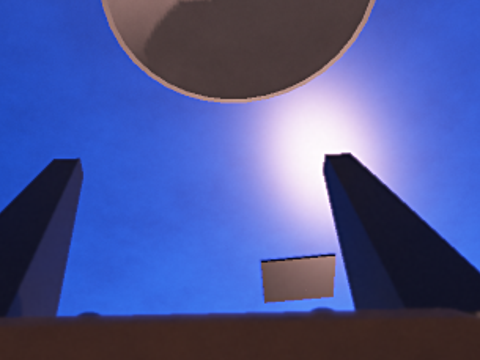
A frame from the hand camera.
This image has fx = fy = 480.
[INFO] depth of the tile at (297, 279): 51.4 cm
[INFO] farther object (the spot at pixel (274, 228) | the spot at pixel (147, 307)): the spot at pixel (147, 307)
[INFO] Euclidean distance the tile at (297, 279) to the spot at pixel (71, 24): 34.2 cm
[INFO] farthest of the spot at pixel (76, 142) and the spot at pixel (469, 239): the spot at pixel (469, 239)
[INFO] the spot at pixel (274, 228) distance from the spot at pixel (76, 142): 19.8 cm
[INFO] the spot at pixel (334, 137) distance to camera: 38.3 cm
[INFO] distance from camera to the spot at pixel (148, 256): 47.5 cm
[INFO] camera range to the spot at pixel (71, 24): 29.4 cm
